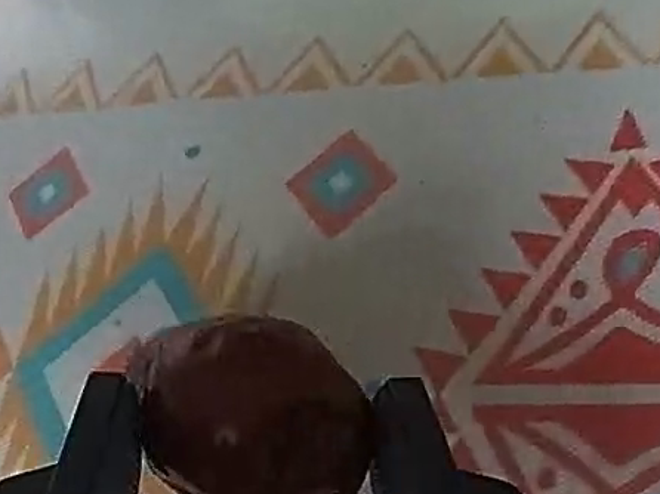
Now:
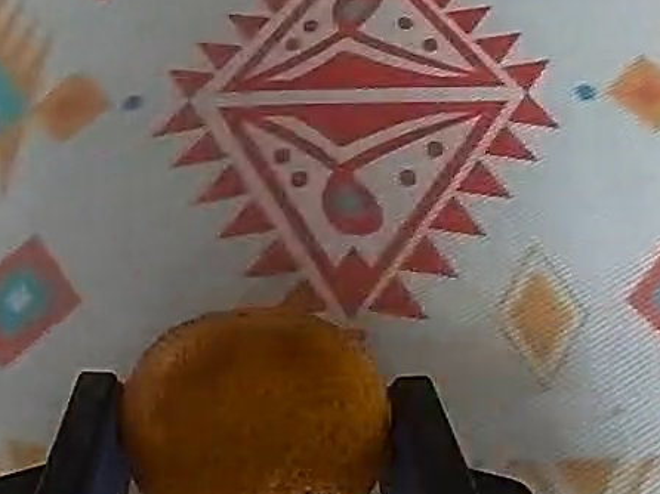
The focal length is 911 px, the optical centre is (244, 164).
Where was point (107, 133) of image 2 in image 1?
hidden
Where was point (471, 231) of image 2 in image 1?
out of view
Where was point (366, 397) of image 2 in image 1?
out of view
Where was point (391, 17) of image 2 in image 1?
out of view
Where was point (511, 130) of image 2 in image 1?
out of view
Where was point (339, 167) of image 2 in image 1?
out of view
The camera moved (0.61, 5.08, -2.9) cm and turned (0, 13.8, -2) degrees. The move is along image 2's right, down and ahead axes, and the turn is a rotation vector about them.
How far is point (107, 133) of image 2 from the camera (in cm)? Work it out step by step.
Same point in image 1: hidden, so can't triangulate
Depth: about 17.5 cm
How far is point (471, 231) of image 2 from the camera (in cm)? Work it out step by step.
Same point in image 1: out of view, so can't triangulate
Depth: about 14.9 cm
